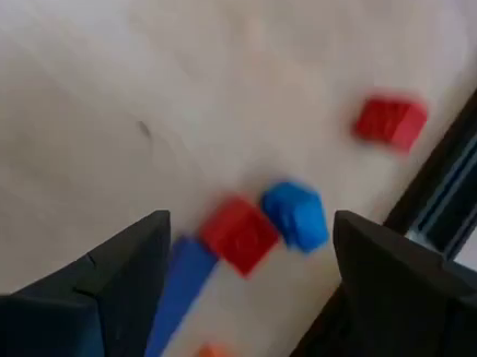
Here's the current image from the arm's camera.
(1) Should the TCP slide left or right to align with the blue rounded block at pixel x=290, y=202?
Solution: right
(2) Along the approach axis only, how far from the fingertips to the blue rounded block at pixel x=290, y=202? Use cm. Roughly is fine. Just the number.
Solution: 9
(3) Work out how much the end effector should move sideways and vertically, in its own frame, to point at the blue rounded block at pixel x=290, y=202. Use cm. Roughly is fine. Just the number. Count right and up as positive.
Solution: [3, -4]
